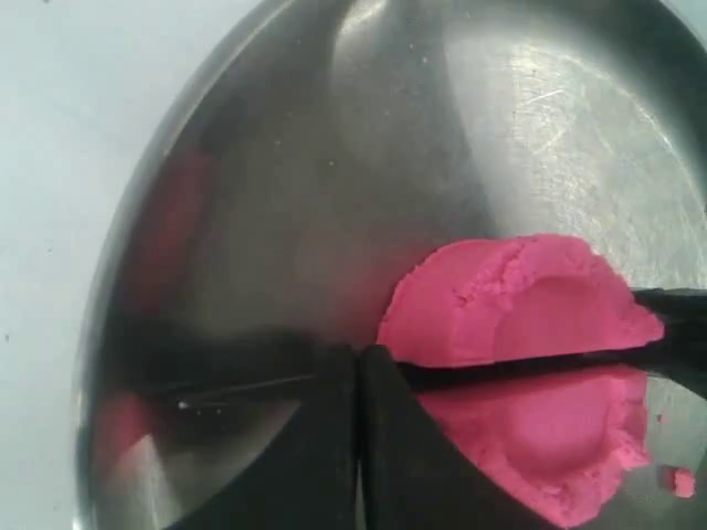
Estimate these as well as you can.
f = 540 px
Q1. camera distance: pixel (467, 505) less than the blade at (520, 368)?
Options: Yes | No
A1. Yes

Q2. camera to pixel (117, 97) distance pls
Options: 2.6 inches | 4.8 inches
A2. 4.8 inches

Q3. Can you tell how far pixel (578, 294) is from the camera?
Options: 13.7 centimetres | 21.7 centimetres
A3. 13.7 centimetres

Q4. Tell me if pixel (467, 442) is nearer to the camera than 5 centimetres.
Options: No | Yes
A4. No

